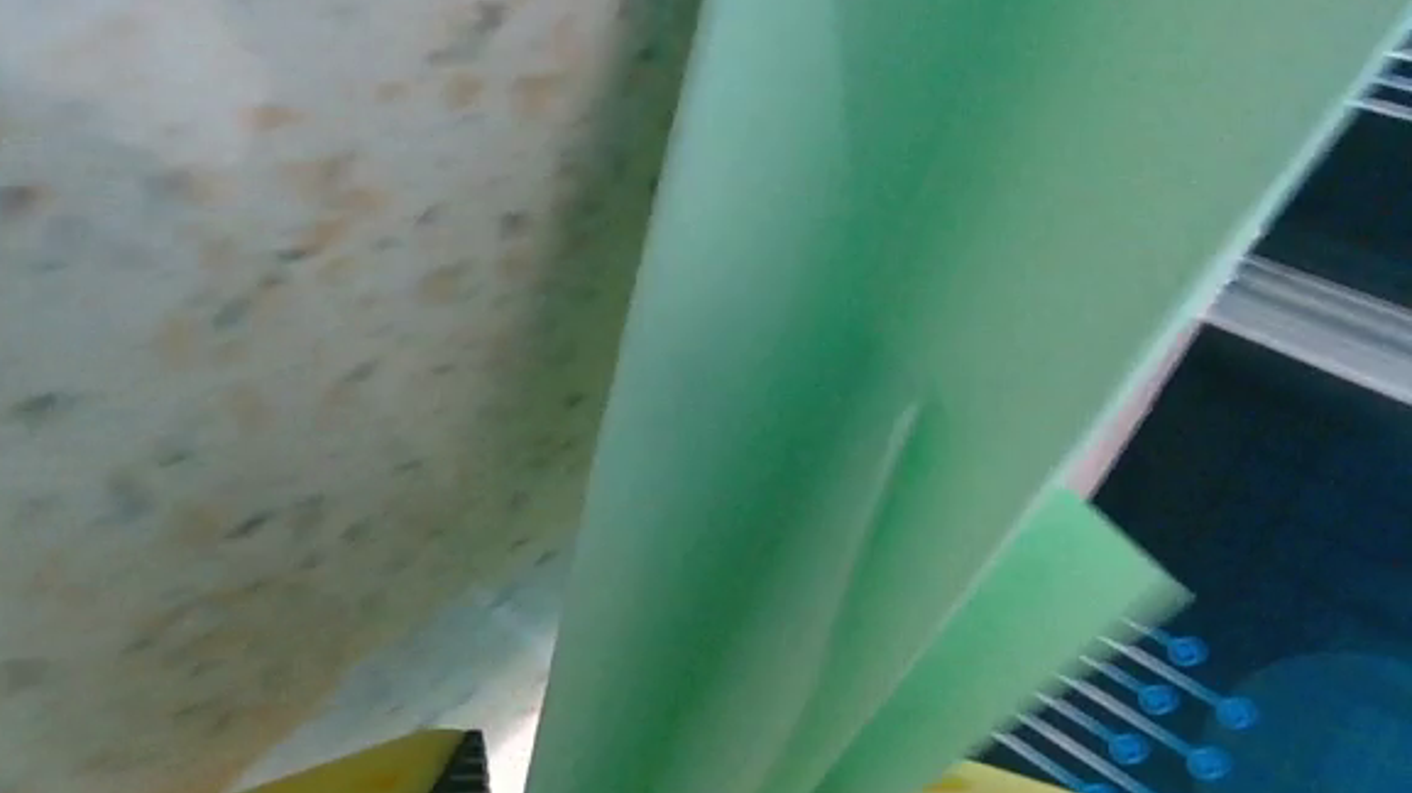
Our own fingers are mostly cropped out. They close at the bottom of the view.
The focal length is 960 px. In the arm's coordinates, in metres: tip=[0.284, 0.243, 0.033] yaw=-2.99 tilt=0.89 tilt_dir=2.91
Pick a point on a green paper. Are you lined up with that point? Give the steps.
Green paper: pixel (1016, 74)
Where the gripper would land if lowered vertically: (646, 776)
Offset right in the picture ≈ 0.051 m
Offset up in the picture ≈ 0.053 m
Picture right, in the arm's axes = (cos(yaw), sin(yaw)) = (cos(-2.99), sin(-2.99)) = (-0.989, -0.151)
Picture up, in the arm's axes = (-sin(yaw), cos(yaw)) = (0.151, -0.989)
Move = offset right × picture right + offset up × picture up = 0.051 × (-0.989, -0.151) + 0.053 × (0.151, -0.989) = (-0.042, -0.060) m
New position = tip + move = (0.284, 0.243) + (-0.042, -0.060) = (0.242, 0.183) m
Distance to move = √((-0.042)² + (-0.060)²) = 0.073 m
Lined up (within 0.02 m)? 0.073 ≥ 0.02, so no
